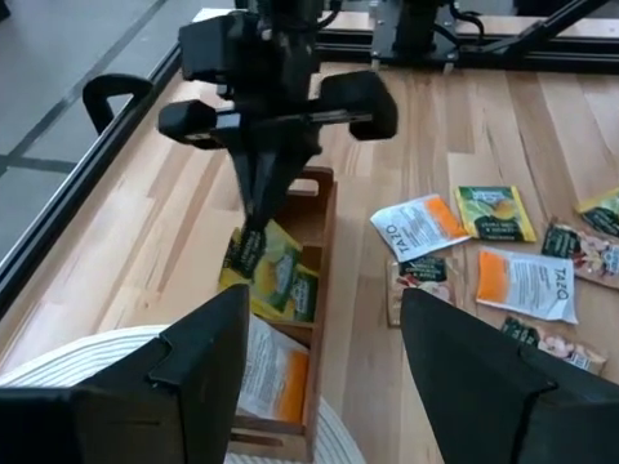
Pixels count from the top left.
the depth at the spot at pixel x=559, y=288? (in meters) Leave out the unit.

0.374

i need the depth for the spot at pixel x=433, y=39
(in meters) Leave out the unit.

0.631

Give a pixel on a green-and-yellow sachet, and its distance along the optical axis in meters.

x=266, y=273, 0.328 meters

